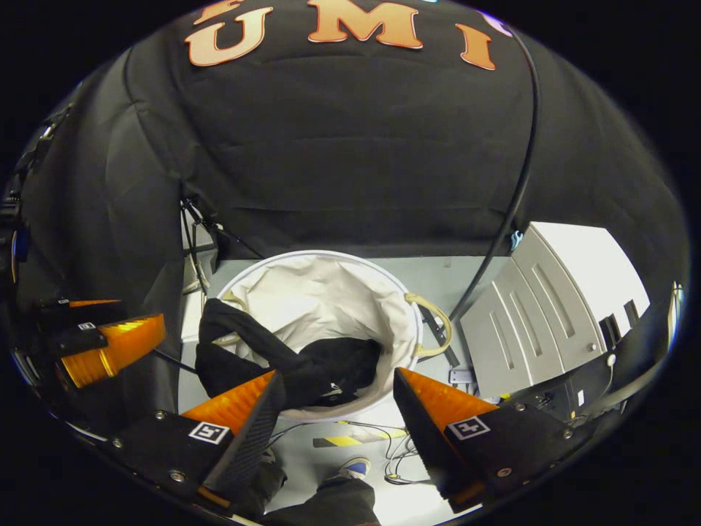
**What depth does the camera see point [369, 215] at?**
990 millimeters

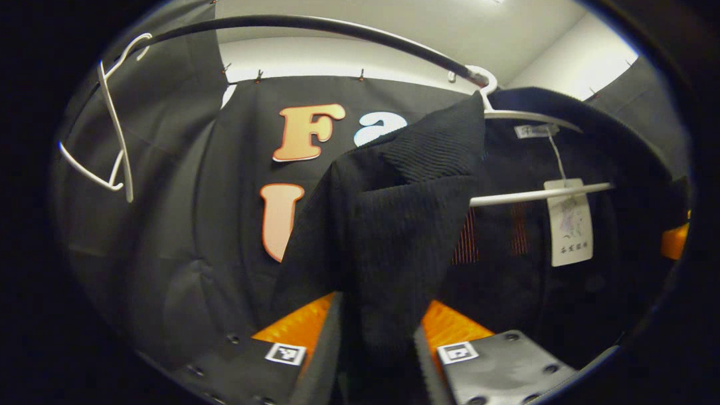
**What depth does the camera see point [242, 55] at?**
1036 millimeters

